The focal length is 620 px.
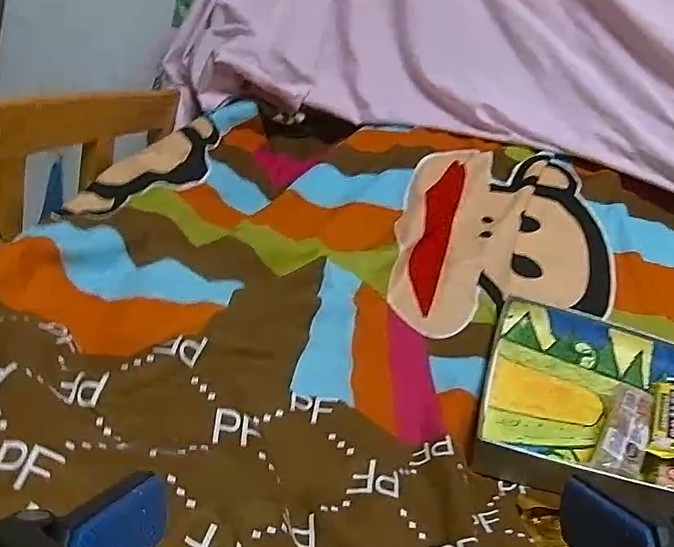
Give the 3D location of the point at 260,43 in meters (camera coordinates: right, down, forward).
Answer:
(-0.115, -0.342, 0.871)

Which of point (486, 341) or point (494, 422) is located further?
point (486, 341)

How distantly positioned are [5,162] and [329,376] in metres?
0.35

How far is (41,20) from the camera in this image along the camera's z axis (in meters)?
1.22

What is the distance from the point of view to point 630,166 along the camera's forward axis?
32.04 inches

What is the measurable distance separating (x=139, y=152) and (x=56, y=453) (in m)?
0.52

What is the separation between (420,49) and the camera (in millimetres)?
927

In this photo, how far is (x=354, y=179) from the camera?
77.6cm

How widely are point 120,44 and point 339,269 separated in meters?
0.92

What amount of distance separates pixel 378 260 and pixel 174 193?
0.23 metres

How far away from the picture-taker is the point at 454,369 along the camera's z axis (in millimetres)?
541

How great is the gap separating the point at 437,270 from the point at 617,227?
28.5cm

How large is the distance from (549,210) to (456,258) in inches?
7.12

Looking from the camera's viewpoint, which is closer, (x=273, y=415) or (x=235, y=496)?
(x=235, y=496)

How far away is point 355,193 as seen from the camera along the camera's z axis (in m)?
0.74

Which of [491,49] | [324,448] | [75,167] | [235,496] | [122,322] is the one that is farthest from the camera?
[491,49]

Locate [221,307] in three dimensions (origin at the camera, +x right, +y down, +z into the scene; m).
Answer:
(-0.085, 0.025, 0.454)

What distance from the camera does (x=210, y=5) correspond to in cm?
92.3

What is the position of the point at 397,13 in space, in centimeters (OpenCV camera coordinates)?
(9.4, -42.7, 95.0)

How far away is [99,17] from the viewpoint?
47.34 inches

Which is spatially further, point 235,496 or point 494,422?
point 494,422

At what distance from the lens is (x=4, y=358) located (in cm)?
30.7

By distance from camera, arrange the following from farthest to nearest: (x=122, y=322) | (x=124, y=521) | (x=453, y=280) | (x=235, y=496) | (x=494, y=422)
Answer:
(x=453, y=280) > (x=494, y=422) > (x=122, y=322) > (x=235, y=496) > (x=124, y=521)
